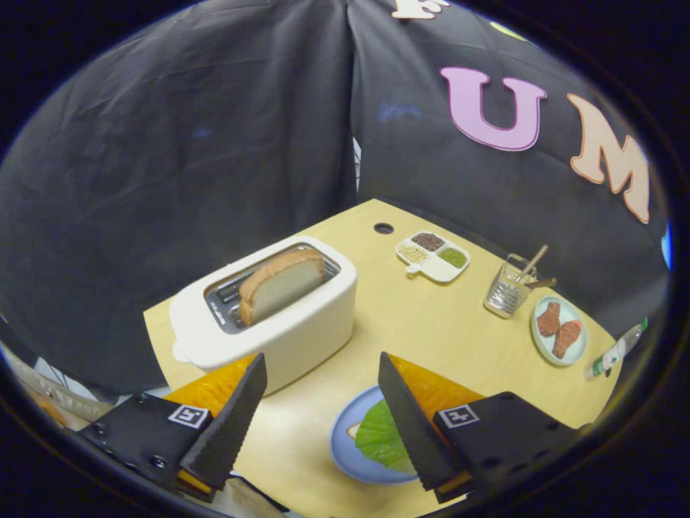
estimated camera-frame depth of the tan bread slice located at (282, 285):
8in
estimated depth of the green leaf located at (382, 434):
9in
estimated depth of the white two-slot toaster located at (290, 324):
8in
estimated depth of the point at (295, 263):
8in
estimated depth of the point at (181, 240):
23in
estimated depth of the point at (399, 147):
27in
